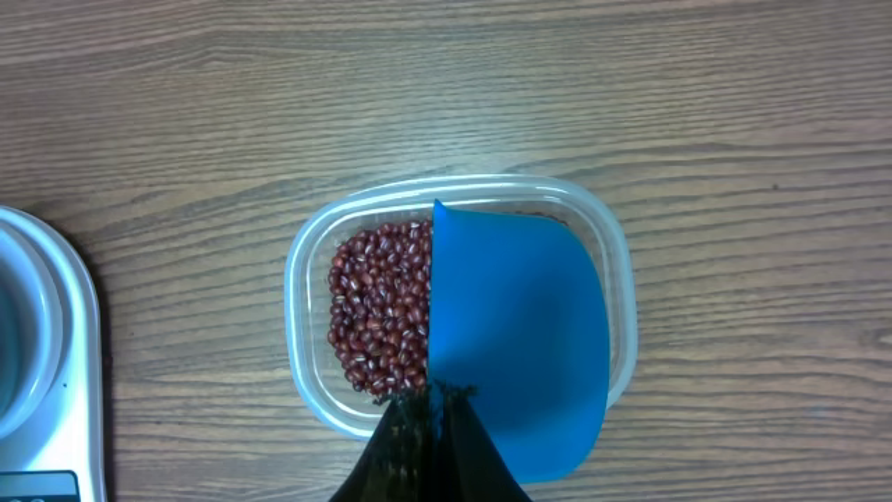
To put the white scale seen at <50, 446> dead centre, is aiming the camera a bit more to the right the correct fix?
no
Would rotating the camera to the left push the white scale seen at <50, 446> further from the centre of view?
no
